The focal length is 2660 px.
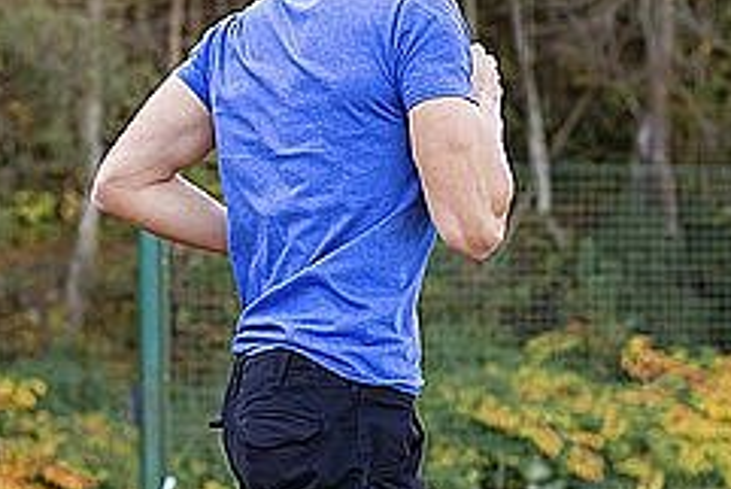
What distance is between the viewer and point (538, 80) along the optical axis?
1469 cm

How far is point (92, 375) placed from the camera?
1260 cm

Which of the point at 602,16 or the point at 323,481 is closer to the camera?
the point at 323,481

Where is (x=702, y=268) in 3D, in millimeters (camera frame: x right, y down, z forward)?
(1392, 100, 11057)

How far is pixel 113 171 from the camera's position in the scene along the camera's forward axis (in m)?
3.57

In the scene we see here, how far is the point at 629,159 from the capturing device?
14665 mm

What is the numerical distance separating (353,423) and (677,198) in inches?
322

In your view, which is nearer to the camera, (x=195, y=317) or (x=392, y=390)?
(x=392, y=390)

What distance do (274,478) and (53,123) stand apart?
10.4 m

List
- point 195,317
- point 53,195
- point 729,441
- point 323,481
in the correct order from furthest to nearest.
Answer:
point 53,195
point 729,441
point 195,317
point 323,481

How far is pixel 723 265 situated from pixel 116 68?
3734 mm

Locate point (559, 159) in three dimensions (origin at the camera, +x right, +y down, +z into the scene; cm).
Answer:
(107, -47, 1469)

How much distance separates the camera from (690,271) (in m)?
11.0

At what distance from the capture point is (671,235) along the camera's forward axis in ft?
36.5

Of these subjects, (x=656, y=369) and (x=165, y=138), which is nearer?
(x=165, y=138)

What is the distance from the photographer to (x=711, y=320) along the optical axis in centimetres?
1096

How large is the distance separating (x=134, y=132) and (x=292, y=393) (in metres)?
0.53

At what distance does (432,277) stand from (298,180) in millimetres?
7116

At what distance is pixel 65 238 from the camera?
13.6 metres

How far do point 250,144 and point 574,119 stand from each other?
1147 cm

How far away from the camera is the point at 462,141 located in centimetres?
313

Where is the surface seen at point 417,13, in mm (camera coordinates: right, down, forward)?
(62, -278, 3208)

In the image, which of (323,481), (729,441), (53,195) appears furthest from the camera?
(53,195)
